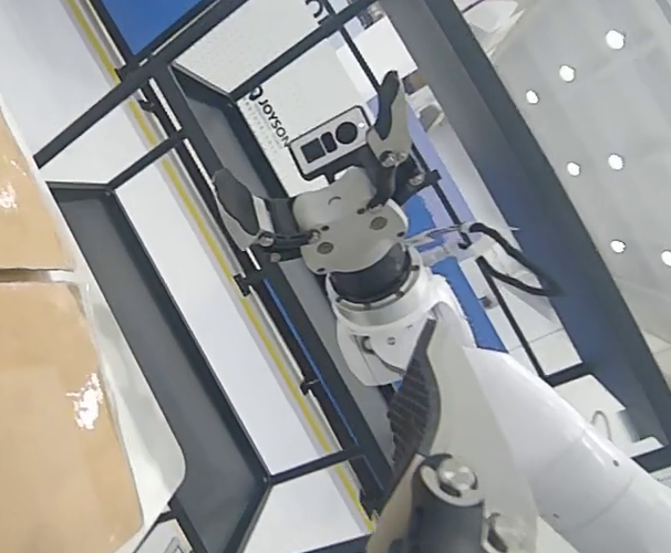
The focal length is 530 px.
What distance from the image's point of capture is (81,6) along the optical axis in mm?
2855

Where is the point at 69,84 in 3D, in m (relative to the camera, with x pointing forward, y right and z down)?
(2.233, -1.178, -0.897)

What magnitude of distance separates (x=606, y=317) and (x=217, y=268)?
2334mm

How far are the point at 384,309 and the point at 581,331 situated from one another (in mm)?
570

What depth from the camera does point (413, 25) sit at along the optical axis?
831 millimetres

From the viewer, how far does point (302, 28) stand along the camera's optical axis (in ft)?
9.397

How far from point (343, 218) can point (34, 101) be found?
199.3 cm

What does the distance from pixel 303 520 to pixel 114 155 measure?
1867mm

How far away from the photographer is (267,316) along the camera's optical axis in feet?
10.552

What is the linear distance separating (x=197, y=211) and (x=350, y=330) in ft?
8.892

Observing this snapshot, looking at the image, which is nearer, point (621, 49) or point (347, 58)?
point (347, 58)

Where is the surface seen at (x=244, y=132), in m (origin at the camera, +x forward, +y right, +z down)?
(1.089, -0.180, -0.295)

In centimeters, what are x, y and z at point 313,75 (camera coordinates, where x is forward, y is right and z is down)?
(288.6, -11.1, -104.2)

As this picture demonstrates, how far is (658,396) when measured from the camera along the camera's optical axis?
74.9 cm

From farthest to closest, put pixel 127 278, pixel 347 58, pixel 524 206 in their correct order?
pixel 347 58 → pixel 127 278 → pixel 524 206

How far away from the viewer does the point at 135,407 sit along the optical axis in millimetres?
542

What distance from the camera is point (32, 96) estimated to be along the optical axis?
1.869m

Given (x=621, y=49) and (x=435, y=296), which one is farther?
(x=621, y=49)

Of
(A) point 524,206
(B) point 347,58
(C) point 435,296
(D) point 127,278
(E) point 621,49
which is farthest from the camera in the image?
(E) point 621,49

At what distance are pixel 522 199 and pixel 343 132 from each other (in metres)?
0.414

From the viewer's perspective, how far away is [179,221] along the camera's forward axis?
273.0 centimetres

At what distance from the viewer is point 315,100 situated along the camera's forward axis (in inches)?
114.35
